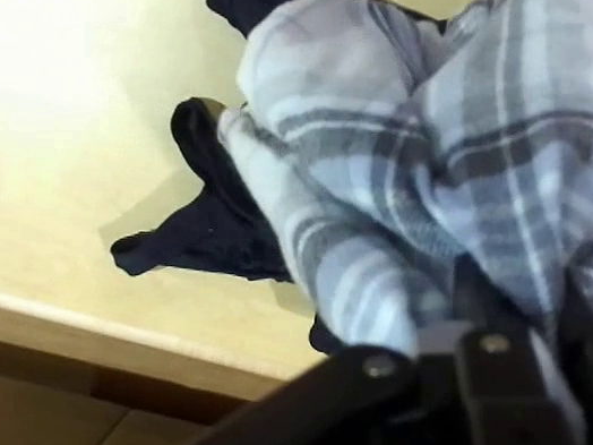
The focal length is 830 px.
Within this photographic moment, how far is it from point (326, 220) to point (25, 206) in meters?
0.611

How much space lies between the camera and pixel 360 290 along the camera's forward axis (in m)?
0.159

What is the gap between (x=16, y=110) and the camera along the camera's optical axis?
2.312ft

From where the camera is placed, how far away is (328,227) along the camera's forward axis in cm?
16.6

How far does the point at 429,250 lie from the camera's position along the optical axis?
0.520 ft

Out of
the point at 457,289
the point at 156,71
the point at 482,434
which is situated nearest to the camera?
the point at 482,434

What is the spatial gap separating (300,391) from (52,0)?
2.020 feet

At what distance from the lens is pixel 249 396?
4.073ft

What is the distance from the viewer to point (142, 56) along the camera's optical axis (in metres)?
0.664

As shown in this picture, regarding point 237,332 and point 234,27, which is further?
point 237,332

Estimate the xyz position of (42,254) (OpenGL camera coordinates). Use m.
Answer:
(-0.219, -0.028, -0.742)

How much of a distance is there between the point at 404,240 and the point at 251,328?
56.4 cm

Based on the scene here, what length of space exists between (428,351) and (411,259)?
0.035 metres

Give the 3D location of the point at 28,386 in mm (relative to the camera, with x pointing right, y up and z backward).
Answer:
(-378, -235, -1218)

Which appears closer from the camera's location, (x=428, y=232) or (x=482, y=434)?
(x=482, y=434)

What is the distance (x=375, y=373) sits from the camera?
121mm

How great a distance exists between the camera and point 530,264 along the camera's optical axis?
14.5 centimetres

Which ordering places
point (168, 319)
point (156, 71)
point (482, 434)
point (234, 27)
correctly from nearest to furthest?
point (482, 434) < point (234, 27) < point (156, 71) < point (168, 319)

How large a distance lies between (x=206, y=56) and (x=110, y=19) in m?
0.081

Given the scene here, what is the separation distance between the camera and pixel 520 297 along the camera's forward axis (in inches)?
5.70

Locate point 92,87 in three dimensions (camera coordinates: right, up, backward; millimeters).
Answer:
(-162, 108, -682)

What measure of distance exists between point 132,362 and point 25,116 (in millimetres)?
637
